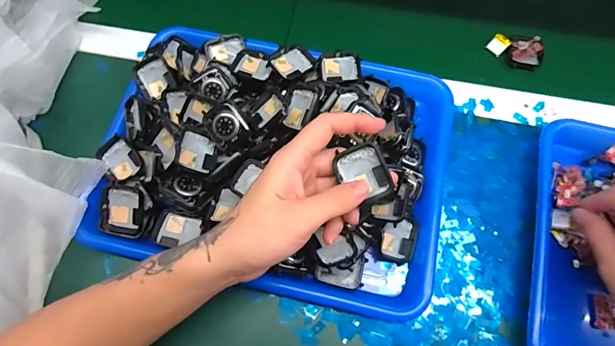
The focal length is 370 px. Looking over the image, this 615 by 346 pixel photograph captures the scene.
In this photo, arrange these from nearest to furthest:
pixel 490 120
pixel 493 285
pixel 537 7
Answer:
pixel 493 285 < pixel 490 120 < pixel 537 7

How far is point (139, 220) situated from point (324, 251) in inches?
6.78

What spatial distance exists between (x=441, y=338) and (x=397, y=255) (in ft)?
0.27

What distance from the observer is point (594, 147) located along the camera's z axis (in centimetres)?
37.0

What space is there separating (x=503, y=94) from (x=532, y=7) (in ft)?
2.69

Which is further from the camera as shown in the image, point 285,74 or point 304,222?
point 285,74

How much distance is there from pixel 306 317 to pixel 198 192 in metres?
0.15

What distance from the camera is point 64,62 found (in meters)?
0.42

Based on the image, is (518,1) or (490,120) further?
(518,1)

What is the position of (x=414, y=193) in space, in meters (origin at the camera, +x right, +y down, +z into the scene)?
(0.103, 0.020, 0.353)

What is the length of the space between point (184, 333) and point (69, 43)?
34.5cm

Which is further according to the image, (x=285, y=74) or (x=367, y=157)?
(x=285, y=74)

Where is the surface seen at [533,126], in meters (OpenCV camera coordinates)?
(0.245, -0.050, 0.399)

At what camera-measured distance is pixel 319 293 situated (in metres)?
0.34

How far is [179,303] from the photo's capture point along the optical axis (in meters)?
0.26

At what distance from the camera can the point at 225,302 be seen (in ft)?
1.09

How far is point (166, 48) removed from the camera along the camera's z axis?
0.40 meters

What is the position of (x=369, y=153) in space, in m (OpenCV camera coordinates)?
(0.048, -0.015, 0.282)

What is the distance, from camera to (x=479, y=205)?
370mm

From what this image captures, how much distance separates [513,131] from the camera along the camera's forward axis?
398 millimetres

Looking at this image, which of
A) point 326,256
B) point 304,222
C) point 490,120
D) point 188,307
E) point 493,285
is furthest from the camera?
point 490,120

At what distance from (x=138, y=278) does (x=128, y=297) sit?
1.5 centimetres

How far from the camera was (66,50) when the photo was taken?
41.6cm
